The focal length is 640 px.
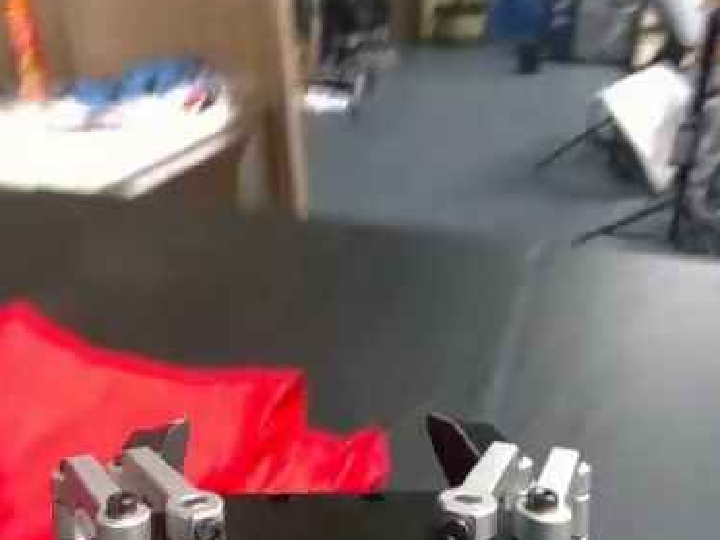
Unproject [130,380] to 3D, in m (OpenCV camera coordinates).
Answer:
(-0.148, 0.071, 0.395)

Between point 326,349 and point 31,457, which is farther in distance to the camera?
point 326,349

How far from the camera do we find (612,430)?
37.2 cm

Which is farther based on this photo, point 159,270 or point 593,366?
point 159,270

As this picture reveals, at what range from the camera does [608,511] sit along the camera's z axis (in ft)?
1.047

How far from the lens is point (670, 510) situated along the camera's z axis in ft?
1.048

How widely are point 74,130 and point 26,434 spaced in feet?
2.803

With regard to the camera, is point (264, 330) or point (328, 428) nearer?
point (328, 428)

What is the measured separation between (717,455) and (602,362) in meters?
0.091

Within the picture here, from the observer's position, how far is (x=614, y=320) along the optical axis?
1.560ft

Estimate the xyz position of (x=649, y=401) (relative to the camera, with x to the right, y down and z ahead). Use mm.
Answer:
(168, 77, 394)

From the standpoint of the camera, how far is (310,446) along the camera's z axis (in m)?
0.348

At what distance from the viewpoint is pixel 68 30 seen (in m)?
1.428

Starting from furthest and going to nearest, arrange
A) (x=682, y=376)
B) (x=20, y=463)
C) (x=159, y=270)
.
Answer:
(x=159, y=270), (x=682, y=376), (x=20, y=463)

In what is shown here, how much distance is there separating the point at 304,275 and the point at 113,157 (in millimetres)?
591

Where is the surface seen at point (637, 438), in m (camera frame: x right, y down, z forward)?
(0.150, 0.092, 0.365)

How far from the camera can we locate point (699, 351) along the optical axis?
43.7cm

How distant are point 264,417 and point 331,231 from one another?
0.325m

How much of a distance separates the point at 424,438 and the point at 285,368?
0.115 meters

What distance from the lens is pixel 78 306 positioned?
1.756ft

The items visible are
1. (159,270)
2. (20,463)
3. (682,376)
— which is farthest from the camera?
(159,270)

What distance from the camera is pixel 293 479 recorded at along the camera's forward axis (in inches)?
12.94

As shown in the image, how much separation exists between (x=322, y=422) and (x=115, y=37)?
132.8 cm
